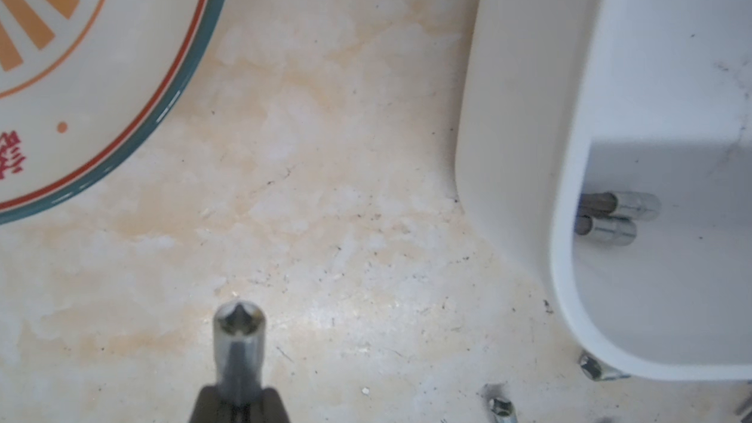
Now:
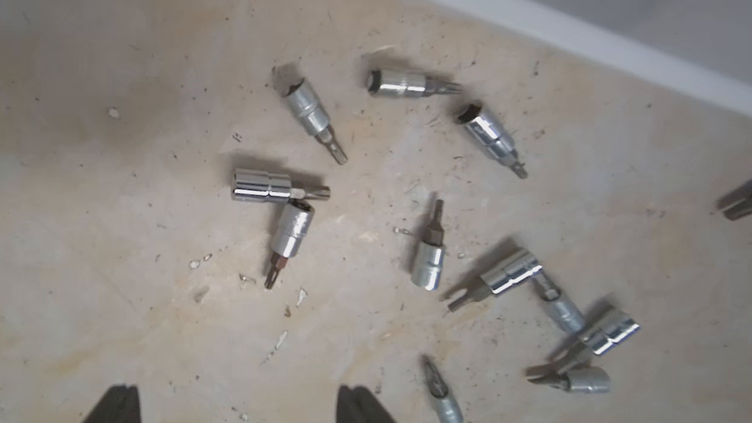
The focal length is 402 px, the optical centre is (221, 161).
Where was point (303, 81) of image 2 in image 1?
[509, 405]
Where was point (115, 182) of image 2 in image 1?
out of view
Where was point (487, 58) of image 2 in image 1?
[628, 405]
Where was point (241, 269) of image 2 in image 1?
out of view
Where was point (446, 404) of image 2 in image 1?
out of view
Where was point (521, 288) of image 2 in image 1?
out of view
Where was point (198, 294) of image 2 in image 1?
out of view
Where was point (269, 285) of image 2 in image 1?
out of view
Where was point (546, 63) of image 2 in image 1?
[665, 415]
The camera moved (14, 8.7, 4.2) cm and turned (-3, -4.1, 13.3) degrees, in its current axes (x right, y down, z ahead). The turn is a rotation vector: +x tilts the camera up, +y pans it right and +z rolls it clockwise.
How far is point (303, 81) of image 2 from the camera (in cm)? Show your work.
In image 1: (509, 405)
Lens distortion: small, but non-square pixels can throw off triangulation
Depth by eye ≈ 13.8 cm
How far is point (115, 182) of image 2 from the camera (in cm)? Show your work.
In image 1: out of view, so can't triangulate
Depth by eye ≈ 15.2 cm
